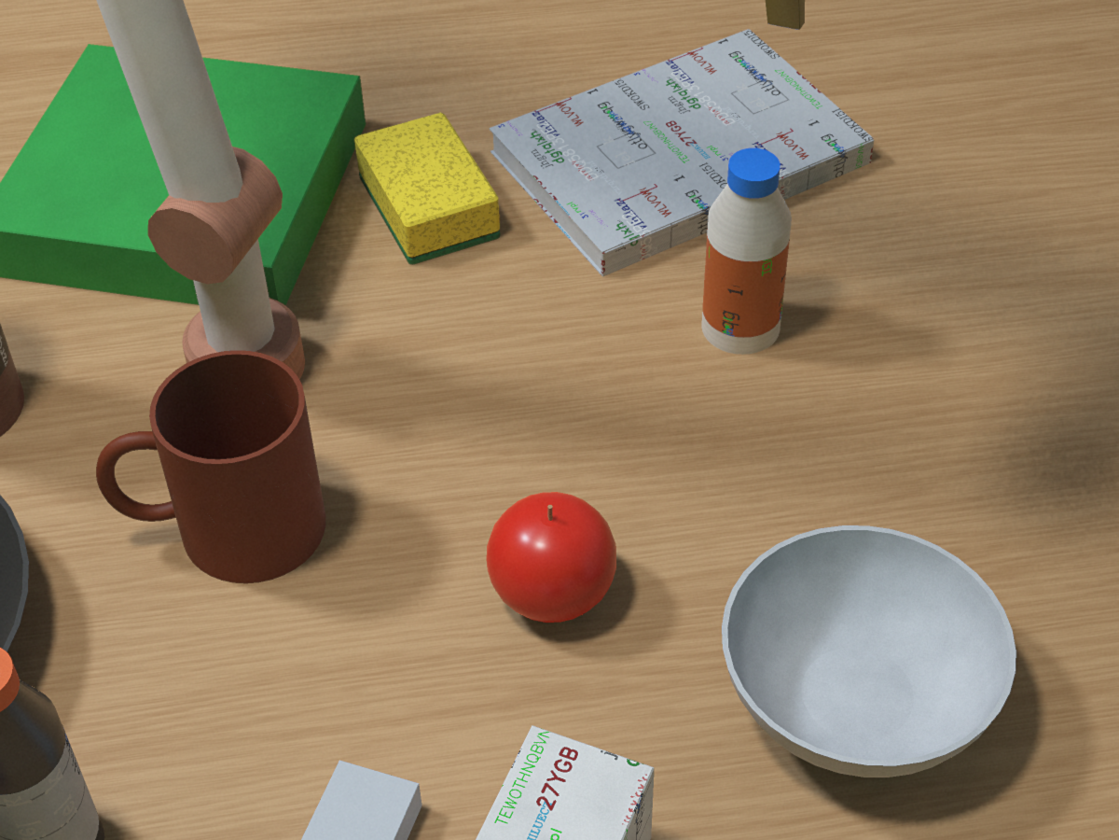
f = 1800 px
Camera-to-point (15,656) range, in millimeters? 979
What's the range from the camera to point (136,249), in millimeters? 1135
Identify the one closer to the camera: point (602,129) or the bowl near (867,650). bowl near (867,650)
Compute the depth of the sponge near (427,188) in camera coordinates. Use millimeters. 1181
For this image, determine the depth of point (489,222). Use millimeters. 1186
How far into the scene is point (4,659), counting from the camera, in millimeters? 793
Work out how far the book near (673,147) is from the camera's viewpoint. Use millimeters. 1229
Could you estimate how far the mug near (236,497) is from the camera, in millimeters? 955
